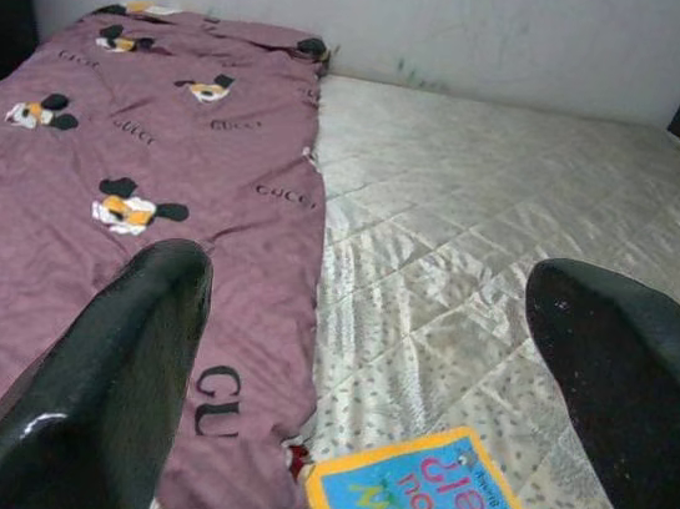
1. Can you tell how much farther the camera is from pixel (369,271) than from pixel (127,328), in m?
0.654 metres
2. Can you tell how much farther the camera is from pixel (417,251) than from pixel (159,448), in m?
0.703 metres
3. Can you tell how much farther the camera is from pixel (147,36) than from pixel (277,347), in m?
0.649 metres
4. Taking 0.12 metres as the threshold, is pixel (638,287) beyond it from the camera?
no
5. Straight-line distance, pixel (369,271) to pixel (277,347), in m?
0.226 metres
6. Q: distance between pixel (159,448) and pixel (638,287), in m?
0.080 metres
7. Can you measure pixel (417,251) to pixel (127,328), in m?
0.730 metres
